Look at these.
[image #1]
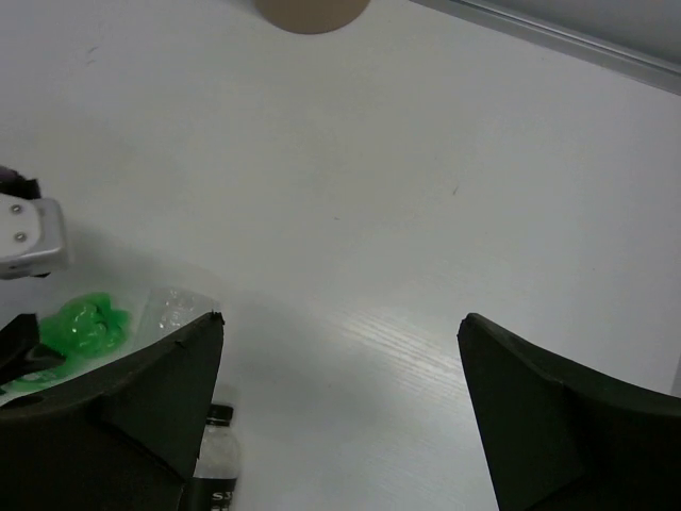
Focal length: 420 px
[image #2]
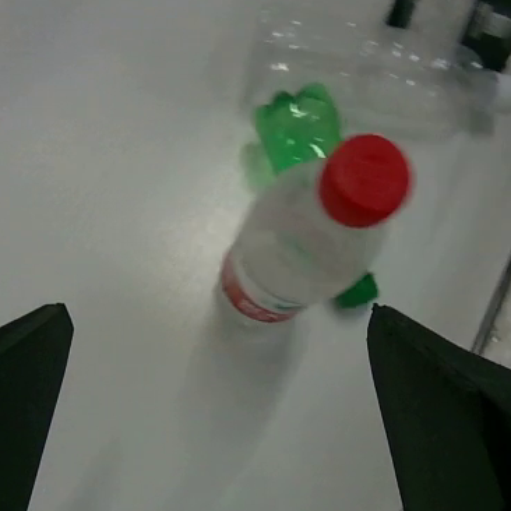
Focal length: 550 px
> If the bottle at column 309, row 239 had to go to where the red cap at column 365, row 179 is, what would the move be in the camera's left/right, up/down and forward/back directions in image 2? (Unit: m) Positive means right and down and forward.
[+0.014, -0.020, -0.042]
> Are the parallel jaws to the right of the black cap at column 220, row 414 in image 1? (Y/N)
Y
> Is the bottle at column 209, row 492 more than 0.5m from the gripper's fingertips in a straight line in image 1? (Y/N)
N
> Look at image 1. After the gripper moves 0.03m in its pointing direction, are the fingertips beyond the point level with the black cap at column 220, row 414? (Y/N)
N
